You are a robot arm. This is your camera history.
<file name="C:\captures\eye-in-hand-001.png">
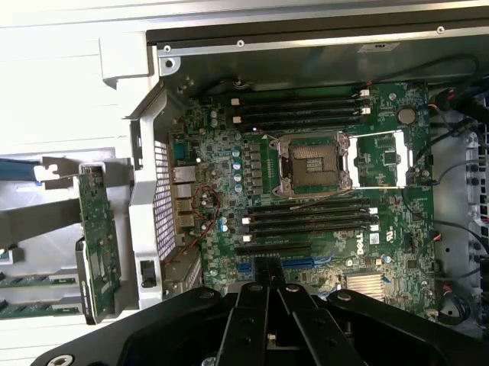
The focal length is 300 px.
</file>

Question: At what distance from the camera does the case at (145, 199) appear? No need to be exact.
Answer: 211 mm

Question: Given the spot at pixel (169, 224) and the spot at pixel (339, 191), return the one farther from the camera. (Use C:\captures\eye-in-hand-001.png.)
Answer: the spot at pixel (339, 191)

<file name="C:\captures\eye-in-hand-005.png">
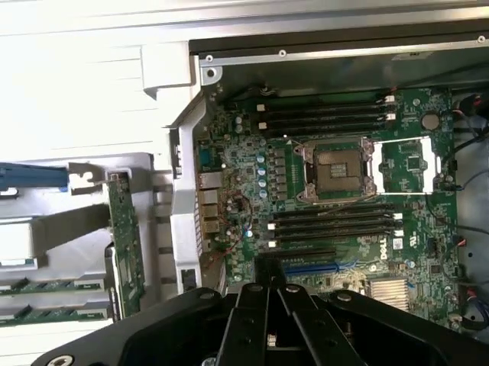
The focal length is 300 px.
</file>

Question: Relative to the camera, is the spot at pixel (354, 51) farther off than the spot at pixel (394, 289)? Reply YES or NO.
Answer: NO

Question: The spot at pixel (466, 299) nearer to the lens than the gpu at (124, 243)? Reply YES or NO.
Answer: NO

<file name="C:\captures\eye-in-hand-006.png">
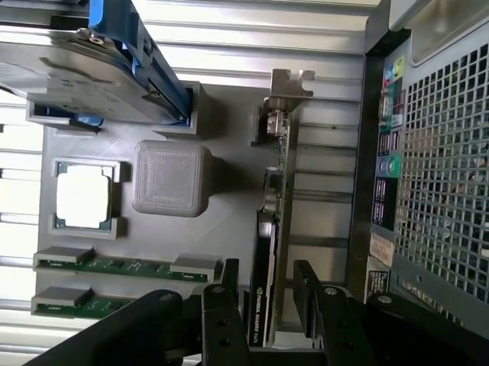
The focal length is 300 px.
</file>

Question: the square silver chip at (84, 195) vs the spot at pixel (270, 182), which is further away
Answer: the square silver chip at (84, 195)

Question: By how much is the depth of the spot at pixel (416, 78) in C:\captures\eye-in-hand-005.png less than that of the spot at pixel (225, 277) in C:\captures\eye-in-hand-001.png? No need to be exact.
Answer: 52 mm

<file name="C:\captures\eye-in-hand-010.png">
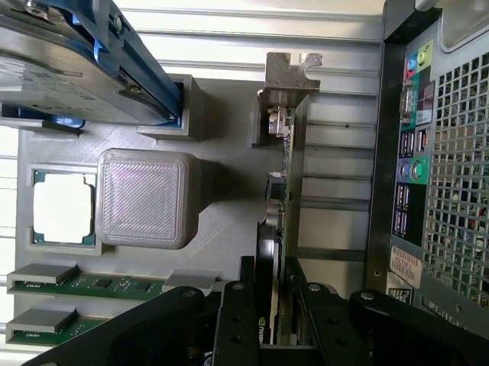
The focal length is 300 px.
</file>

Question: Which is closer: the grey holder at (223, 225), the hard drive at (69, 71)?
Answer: the hard drive

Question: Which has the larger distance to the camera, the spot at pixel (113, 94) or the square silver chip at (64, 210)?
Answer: the square silver chip at (64, 210)

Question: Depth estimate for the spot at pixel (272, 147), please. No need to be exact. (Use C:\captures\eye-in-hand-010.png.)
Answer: 224 mm

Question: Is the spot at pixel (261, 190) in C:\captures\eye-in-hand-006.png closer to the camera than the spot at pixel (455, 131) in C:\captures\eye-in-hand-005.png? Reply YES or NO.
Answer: YES

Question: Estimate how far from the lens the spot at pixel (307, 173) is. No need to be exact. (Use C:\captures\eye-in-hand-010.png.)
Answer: 232 mm

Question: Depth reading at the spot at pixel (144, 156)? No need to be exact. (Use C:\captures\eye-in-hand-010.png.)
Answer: 85 mm

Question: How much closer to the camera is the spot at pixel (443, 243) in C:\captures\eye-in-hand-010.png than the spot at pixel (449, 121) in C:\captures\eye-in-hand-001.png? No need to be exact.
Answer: 202 mm

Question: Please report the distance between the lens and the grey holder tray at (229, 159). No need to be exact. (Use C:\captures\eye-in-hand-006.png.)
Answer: 256 mm

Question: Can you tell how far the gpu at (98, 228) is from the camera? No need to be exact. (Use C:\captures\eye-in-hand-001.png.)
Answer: 321 mm

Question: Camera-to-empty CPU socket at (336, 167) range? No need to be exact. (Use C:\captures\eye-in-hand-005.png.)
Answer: 355 mm

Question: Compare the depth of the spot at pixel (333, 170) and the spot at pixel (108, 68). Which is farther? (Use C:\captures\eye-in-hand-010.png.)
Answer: the spot at pixel (333, 170)

